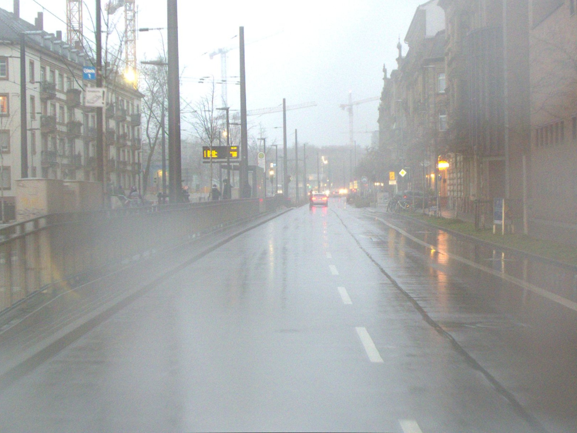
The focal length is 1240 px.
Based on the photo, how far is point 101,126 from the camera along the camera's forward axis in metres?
19.7

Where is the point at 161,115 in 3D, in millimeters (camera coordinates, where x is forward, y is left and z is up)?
(19782, 2032, 1606)

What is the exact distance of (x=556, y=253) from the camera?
104 feet

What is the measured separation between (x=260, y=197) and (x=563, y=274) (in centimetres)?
3584

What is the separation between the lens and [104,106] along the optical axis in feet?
64.6

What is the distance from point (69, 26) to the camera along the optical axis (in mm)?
19537

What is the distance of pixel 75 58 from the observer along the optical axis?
1958 centimetres

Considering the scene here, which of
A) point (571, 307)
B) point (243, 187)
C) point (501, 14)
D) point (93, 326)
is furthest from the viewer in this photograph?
point (501, 14)

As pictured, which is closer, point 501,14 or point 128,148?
point 128,148

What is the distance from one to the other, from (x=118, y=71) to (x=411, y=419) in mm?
12152

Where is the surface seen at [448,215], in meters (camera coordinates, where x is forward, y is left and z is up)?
(67.18, -8.70, 0.06)

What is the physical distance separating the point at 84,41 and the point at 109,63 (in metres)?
0.53

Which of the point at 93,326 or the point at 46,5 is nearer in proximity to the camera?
the point at 93,326

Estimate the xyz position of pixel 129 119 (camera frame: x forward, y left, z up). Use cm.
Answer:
(1973, 254, 155)

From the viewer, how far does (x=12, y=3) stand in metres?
19.3

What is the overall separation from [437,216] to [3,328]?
65.7 meters

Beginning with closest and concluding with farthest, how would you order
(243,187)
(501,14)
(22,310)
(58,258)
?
(22,310) → (58,258) → (243,187) → (501,14)

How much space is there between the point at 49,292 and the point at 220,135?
33.9m

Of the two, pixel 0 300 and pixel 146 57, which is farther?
pixel 146 57

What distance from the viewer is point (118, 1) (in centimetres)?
1957

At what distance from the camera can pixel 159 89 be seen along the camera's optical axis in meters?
19.8

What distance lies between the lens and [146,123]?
19.8 metres

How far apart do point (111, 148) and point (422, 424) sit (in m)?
12.1
